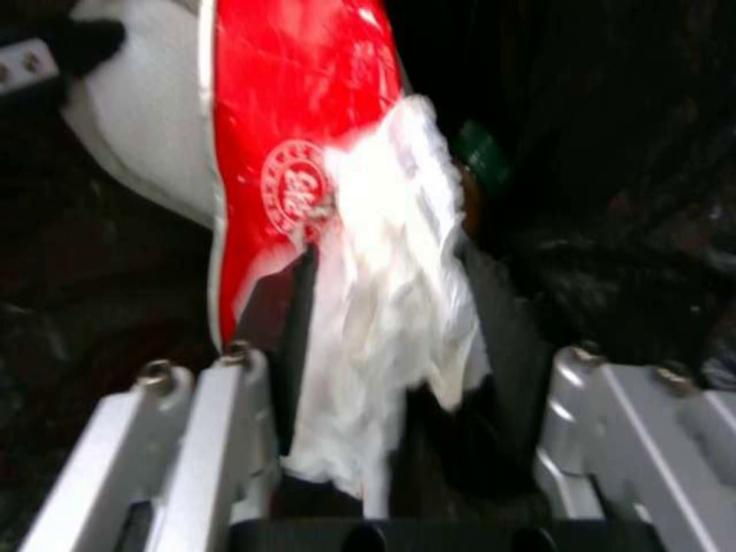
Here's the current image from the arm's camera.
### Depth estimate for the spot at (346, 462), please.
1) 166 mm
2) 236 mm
1

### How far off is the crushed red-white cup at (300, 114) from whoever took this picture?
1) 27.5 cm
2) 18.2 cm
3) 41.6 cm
2

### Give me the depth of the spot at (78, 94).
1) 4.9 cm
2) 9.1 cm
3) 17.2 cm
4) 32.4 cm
3

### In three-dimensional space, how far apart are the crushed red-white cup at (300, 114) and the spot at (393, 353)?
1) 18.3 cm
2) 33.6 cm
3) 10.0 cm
3

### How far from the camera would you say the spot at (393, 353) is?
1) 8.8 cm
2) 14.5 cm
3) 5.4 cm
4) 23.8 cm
2

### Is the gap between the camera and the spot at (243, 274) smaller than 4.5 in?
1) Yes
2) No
2

